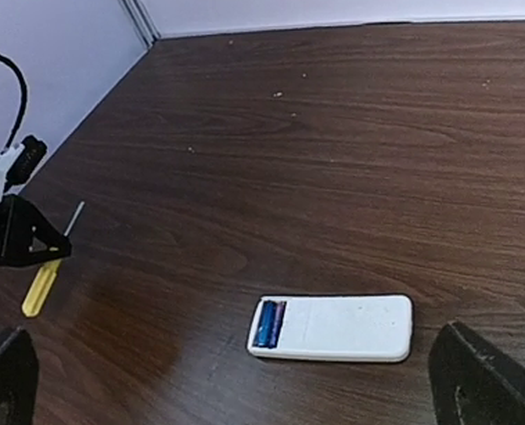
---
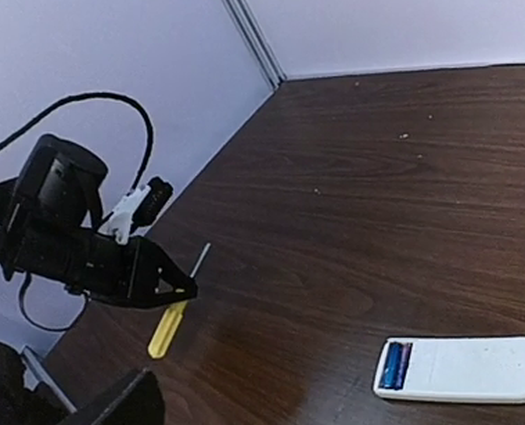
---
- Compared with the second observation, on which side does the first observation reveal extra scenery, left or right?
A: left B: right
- B: right
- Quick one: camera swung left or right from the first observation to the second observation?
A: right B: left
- B: left
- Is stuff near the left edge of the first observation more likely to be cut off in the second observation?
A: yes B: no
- B: no
